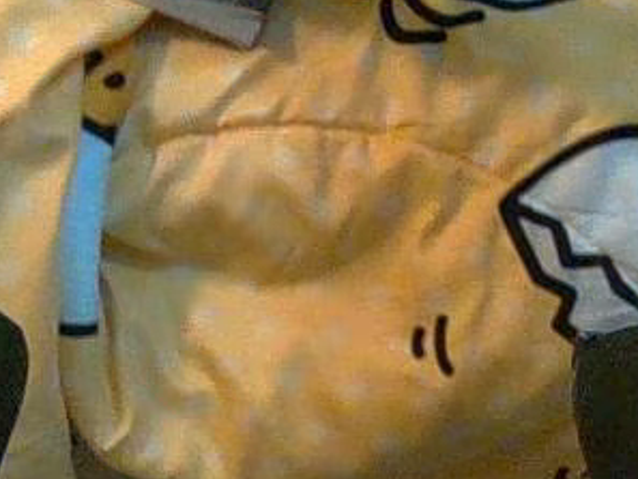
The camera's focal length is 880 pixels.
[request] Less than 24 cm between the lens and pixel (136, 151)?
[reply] no
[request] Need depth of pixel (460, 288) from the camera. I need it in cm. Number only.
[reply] 38
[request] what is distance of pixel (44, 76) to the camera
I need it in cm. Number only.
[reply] 33
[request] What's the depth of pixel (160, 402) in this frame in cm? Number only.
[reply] 39
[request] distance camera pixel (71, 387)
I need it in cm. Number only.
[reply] 36
